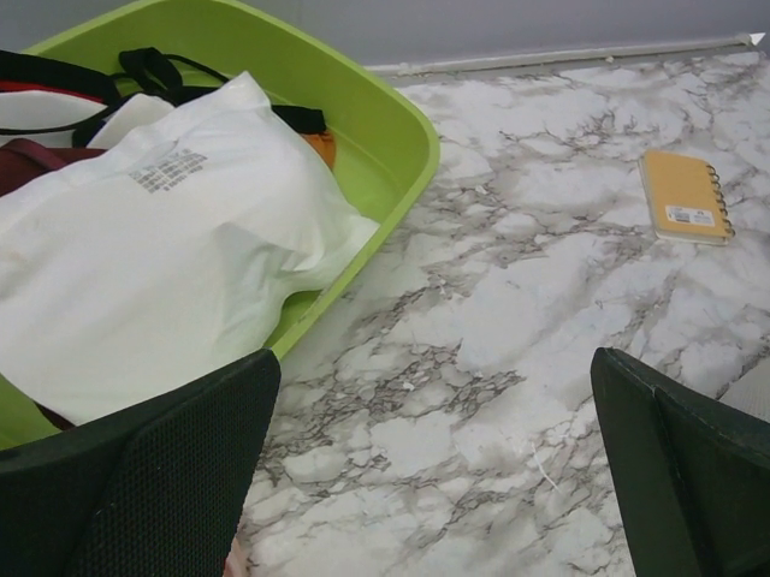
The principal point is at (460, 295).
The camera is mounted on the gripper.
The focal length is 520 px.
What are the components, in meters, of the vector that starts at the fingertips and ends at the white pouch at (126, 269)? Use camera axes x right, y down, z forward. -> (-0.182, -0.033, 0.145)
